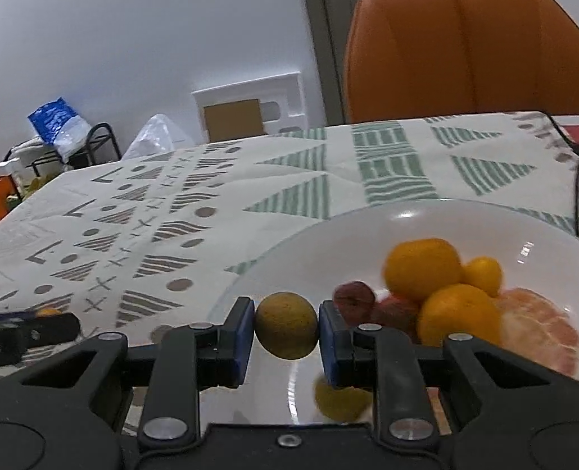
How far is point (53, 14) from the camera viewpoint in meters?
1.526

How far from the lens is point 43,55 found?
1.646 metres

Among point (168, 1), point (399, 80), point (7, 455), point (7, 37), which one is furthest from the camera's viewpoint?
point (7, 37)

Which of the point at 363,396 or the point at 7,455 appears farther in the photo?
the point at 363,396

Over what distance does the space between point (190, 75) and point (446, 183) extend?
1.565m

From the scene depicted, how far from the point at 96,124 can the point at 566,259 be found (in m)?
2.036

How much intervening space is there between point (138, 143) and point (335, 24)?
3.033ft

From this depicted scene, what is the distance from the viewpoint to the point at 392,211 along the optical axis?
0.815 feet

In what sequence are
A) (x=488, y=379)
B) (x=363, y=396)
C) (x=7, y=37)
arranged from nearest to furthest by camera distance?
(x=488, y=379) → (x=363, y=396) → (x=7, y=37)

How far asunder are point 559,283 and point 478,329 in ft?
0.190

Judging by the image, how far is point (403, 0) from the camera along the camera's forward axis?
0.613m

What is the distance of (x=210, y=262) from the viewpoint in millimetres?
301

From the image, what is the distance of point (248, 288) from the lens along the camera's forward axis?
8.67 inches

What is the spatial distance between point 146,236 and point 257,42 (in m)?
1.418

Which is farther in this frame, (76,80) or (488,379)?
(76,80)

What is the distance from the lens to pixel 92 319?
27.0cm

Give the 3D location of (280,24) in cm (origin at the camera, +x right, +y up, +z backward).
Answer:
(-3.6, 81.7, -149.1)

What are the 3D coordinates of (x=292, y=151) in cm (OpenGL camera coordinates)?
(0.3, 8.9, -44.0)

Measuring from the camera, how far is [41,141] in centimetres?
176.1

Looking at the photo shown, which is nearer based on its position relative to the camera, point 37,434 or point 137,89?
point 37,434

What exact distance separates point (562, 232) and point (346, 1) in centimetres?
149.8

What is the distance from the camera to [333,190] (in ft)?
1.159

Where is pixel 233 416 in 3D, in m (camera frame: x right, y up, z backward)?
(-0.024, -0.077, -0.165)
